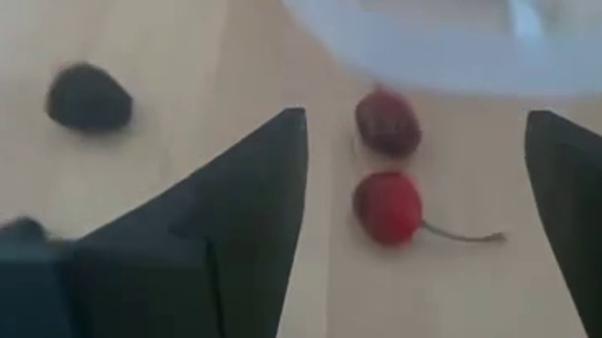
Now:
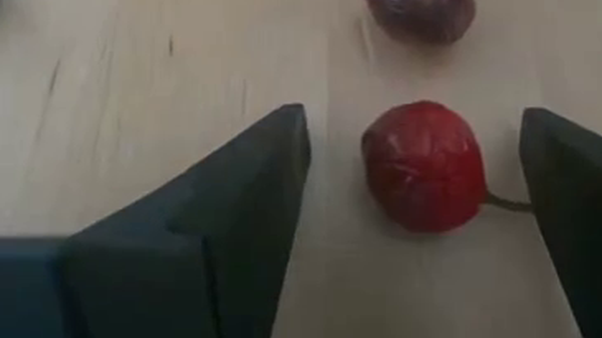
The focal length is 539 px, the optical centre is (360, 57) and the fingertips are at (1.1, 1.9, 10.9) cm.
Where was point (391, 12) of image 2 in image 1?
[372, 135]
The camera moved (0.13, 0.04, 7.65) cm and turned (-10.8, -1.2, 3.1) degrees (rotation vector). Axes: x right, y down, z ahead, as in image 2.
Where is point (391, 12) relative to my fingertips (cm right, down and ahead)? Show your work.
In image 1: (372, 135)
Lens distortion: small
With the camera's turn undone = (372, 135) rotated by (10.8, 1.2, -3.1) degrees = (385, 32)
Shift in y = 32 − 12 = 20 px
Pixels from centre = 32 − 57 = -25 px
Depth = (focal length × move down − pixels from centre × move ahead) ÷ shift = (539 × 0.04 − (-25) × 7.65) ÷ 20 = (21.56 − (-191.25)) ÷ 20 = 212.81 ÷ 20 = 10.6 cm
Right of the camera = (x − centre x) × depth ÷ focal length = (391 − 360) × 10.6 ÷ 539 = 0.6 cm
Down from the camera = (y − centre y) × depth ÷ focal length = (12 − 57) × 10.6 ÷ 539 = -0.9 cm
Offset = (right, down, depth) − fingertips = (0.6, -0.9, 10.6) − (1.1, 1.9, 10.9) = (-0.5, -2.8, -0.3) cm
Between the fingers? no
